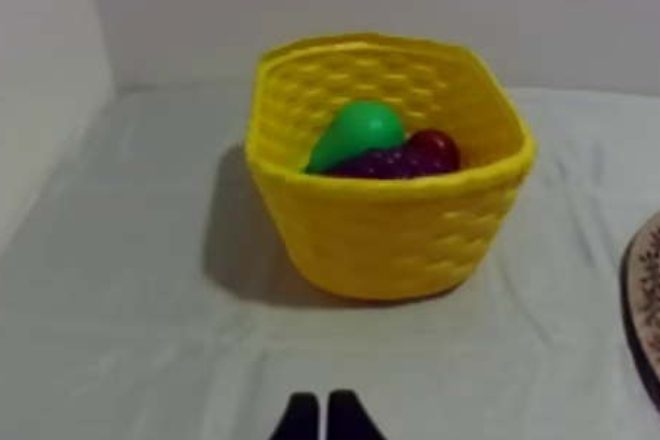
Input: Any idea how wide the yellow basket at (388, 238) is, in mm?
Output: It's about 173 millimeters across.
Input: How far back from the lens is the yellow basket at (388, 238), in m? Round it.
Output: Depth: 0.34 meters.
